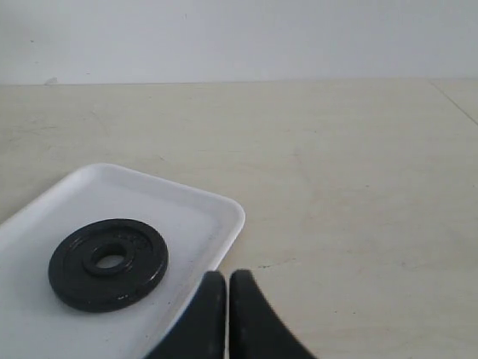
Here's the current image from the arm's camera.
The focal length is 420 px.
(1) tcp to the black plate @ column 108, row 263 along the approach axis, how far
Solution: Estimated 20.8 centimetres.
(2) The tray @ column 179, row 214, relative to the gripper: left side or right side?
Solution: Left, I think.
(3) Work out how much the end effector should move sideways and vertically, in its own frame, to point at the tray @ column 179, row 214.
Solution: The sideways and vertical offset from the gripper's axis to the tray @ column 179, row 214 is 4.8 centimetres to the left and 9.5 centimetres down.
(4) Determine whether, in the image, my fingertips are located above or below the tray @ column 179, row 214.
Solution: The fingertips appear below the tray @ column 179, row 214 in the image.
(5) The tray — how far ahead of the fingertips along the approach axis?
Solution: The tray is 27.1 centimetres ahead.
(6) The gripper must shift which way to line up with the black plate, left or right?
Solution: Easy: left.
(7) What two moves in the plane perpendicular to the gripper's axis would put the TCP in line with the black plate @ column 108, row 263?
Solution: The gripper should go 10.1 centimetres to the left and 11.2 centimetres down.
